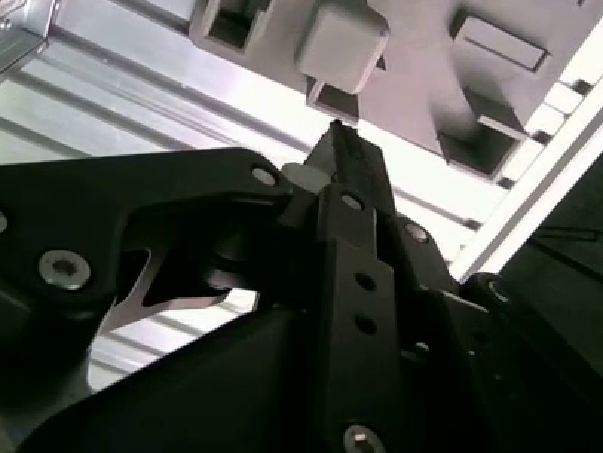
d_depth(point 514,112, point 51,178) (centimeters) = 28.2
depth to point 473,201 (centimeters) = 41.8
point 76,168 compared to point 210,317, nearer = point 76,168
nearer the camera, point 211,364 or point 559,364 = point 211,364
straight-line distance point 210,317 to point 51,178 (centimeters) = 41.2
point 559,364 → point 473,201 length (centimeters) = 32.6
